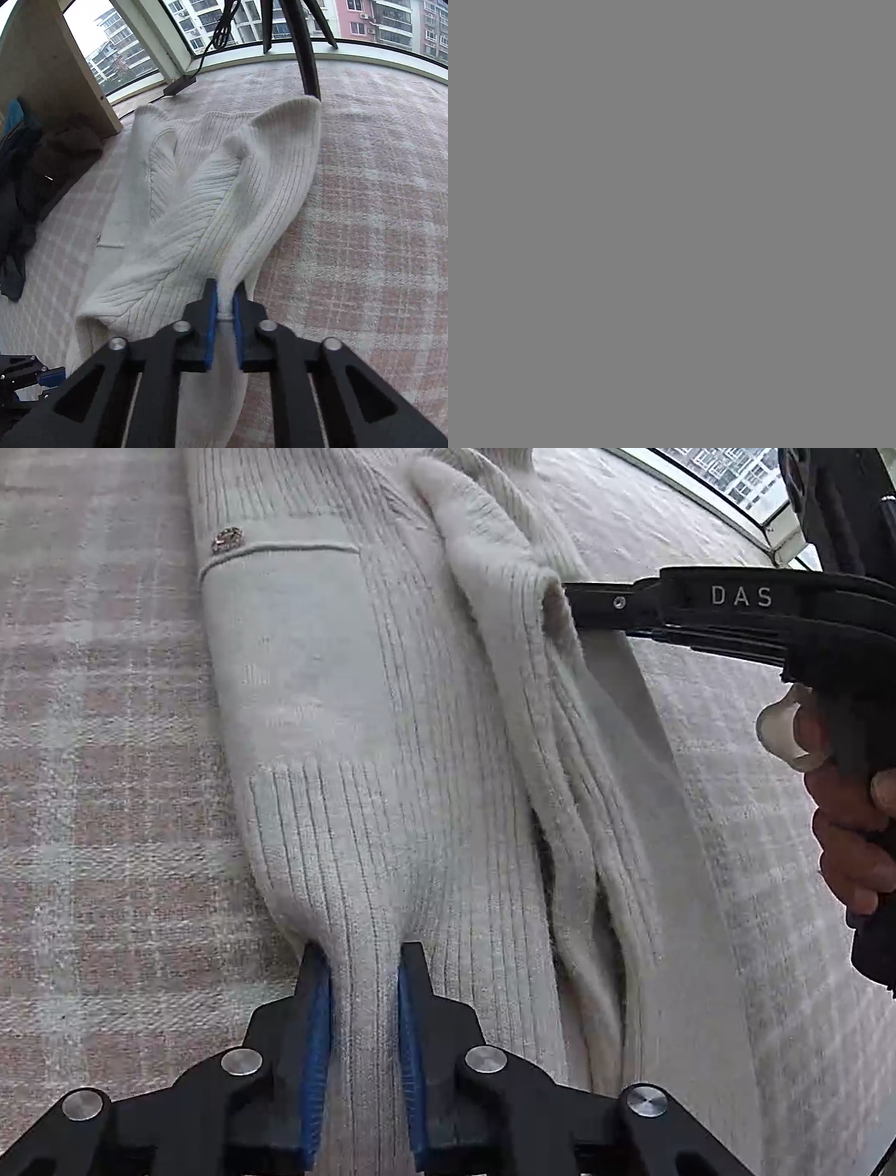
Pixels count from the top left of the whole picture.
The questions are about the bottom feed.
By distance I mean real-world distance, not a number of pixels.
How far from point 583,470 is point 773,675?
24.2 centimetres

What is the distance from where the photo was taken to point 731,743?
0.28 meters

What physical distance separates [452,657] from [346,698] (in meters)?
0.04

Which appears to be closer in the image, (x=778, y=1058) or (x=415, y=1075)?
(x=415, y=1075)

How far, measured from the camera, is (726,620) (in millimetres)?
153

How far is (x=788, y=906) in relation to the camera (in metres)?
0.25

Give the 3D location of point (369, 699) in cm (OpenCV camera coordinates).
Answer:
(-2.2, -3.2, 14.5)

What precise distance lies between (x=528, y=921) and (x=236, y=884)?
0.08 m

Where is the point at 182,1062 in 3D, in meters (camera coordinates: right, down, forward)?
(-0.060, 0.059, 0.102)

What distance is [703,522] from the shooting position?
523mm

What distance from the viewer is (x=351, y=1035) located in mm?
104

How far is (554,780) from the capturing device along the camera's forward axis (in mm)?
156

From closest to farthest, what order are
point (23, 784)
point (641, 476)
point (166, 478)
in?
1. point (23, 784)
2. point (166, 478)
3. point (641, 476)

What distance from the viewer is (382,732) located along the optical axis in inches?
5.58

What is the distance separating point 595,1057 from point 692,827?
0.11 meters

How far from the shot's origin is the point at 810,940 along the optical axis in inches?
9.90

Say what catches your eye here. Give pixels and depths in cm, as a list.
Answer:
- cream ribbed knit cardigan [339,721]: 13.7 cm

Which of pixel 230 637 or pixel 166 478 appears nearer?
pixel 230 637
